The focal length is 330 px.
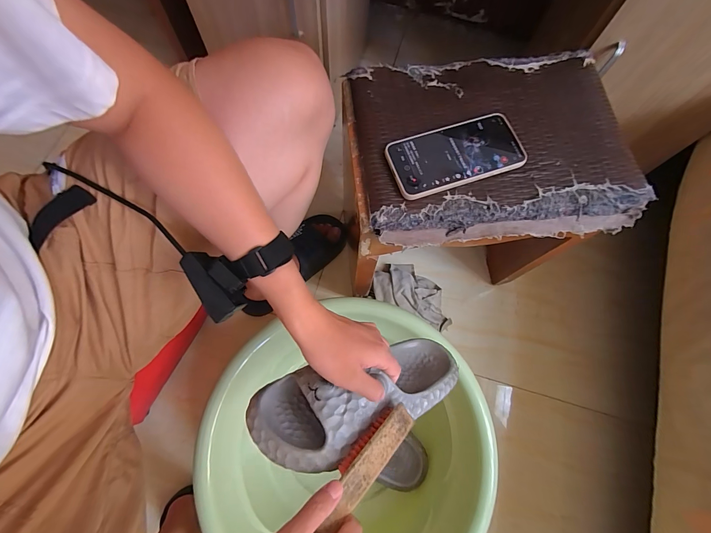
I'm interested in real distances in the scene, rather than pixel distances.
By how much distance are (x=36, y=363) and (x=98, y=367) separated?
0.228 feet

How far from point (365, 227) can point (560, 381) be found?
0.65 metres

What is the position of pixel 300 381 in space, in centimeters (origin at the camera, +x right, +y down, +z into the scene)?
(-6.3, 13.1, 37.1)

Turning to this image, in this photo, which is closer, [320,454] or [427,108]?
[320,454]

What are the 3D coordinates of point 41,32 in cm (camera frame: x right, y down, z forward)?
(-14.6, -10.9, 15.2)

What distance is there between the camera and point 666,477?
1.792 ft

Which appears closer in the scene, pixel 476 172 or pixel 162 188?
pixel 162 188

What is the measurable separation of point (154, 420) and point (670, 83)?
1.17 meters

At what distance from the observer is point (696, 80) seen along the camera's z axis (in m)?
0.55

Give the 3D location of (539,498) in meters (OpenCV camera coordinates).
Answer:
(0.373, 0.470, 0.662)

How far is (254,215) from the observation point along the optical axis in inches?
11.98

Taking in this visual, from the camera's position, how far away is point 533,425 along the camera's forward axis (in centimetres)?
70.8

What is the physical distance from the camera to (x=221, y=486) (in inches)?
20.65

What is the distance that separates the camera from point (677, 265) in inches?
23.72

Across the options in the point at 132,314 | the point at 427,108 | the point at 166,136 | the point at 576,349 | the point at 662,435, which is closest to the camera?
the point at 166,136

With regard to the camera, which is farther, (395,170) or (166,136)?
(395,170)

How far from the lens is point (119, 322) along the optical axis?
14.75 inches

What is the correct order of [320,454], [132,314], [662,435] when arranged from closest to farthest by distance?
1. [320,454]
2. [132,314]
3. [662,435]

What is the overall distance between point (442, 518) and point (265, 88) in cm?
64.3

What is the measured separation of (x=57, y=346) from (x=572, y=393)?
909 mm

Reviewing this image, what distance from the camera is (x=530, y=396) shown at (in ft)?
2.39

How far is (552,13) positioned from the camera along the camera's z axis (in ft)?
3.35

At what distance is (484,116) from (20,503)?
25.29 inches
